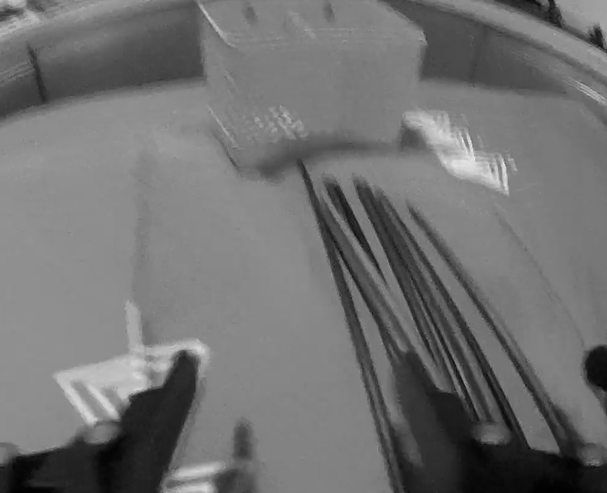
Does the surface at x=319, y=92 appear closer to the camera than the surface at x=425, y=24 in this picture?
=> yes
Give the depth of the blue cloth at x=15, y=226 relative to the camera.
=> roughly 224 mm
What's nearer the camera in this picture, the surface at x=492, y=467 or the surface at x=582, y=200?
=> the surface at x=492, y=467
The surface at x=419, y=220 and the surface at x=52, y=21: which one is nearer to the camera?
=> the surface at x=419, y=220
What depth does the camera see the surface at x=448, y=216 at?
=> roughly 272 mm
